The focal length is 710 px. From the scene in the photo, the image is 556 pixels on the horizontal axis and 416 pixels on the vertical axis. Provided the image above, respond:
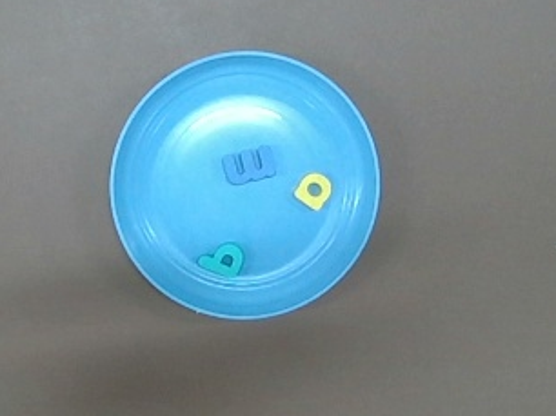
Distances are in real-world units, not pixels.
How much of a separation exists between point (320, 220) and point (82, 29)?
229 mm

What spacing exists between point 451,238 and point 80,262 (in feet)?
0.95

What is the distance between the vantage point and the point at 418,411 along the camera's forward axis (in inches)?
22.97

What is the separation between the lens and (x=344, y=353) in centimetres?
56.9

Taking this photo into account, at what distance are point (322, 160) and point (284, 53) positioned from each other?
8.5 cm

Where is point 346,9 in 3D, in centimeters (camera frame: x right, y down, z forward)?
(4.9, -14.8, 54.0)

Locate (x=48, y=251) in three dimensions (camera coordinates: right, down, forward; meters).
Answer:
(-0.177, 0.034, 0.525)

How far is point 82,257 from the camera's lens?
1.737 ft

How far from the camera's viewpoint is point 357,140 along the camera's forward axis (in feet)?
1.75

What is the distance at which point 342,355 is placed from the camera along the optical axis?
0.57 metres

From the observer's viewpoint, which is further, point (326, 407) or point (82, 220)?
point (326, 407)

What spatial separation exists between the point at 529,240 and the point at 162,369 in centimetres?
30.5

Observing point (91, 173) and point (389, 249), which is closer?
point (91, 173)

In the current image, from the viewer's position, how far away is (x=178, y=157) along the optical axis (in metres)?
0.53

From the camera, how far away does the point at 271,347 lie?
0.56 meters

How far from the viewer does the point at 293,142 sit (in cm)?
53.7

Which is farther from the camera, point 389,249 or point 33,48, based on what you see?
point 389,249

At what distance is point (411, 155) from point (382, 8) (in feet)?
0.37

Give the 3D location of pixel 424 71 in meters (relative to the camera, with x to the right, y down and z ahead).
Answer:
(0.108, -0.103, 0.554)

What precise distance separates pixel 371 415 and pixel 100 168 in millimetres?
292

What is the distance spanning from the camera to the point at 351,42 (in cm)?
54.3
